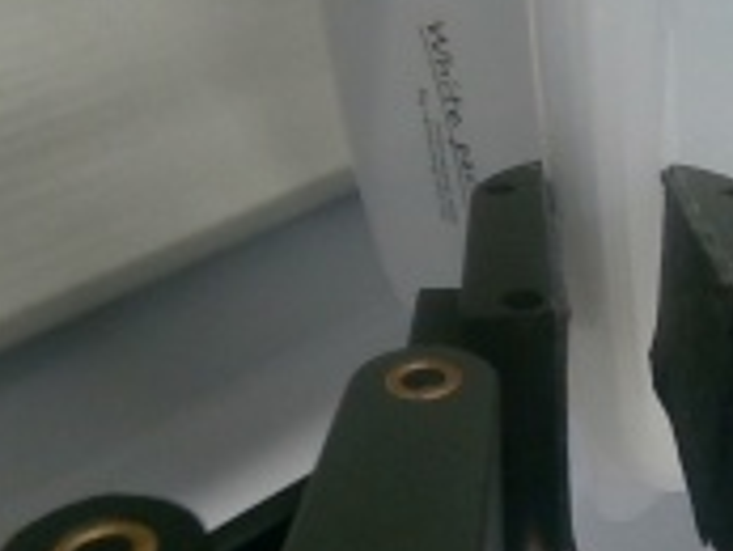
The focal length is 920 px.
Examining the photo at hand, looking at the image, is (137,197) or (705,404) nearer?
(705,404)

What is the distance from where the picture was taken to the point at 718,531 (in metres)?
0.08

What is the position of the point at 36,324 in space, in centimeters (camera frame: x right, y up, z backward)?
(-5.4, -0.8, -16.6)

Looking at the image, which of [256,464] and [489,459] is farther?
[256,464]

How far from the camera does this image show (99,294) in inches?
6.73

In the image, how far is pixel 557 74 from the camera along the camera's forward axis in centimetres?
9.9

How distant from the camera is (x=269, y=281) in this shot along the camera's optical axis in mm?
192

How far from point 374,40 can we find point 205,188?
0.06m

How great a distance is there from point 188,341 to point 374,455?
121mm

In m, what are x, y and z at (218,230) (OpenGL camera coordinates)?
(-0.027, 0.008, -0.180)

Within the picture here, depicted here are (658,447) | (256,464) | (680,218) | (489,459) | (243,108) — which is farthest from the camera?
(243,108)

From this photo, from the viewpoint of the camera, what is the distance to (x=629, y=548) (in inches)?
6.88

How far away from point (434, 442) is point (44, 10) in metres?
0.16

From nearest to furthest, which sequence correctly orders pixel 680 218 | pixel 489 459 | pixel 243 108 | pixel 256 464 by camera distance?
pixel 489 459 → pixel 680 218 → pixel 256 464 → pixel 243 108

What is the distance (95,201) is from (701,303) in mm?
123

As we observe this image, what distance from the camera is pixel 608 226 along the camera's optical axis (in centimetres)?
10.4

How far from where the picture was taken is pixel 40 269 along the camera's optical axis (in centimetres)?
16.8

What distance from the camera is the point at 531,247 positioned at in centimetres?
9.0

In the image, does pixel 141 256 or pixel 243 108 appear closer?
pixel 141 256

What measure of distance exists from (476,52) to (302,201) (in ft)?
0.27

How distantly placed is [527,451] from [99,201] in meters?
0.12

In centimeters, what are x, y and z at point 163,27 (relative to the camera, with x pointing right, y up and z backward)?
(-4.1, 5.2, -20.4)

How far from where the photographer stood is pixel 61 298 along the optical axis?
16.7 cm
